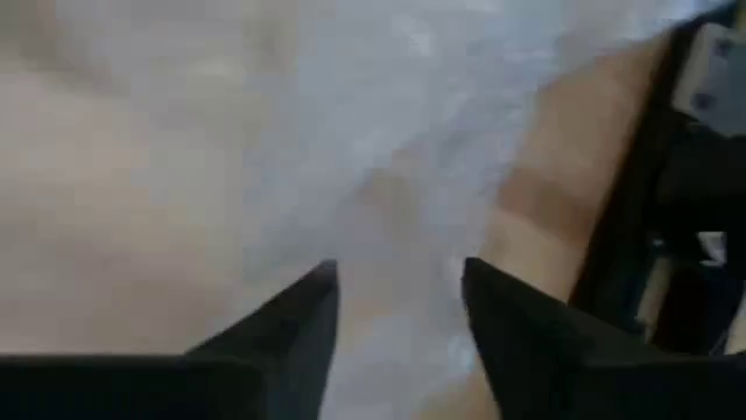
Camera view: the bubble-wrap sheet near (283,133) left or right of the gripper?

left

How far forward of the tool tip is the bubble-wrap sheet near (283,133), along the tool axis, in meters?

approx. 0.059 m

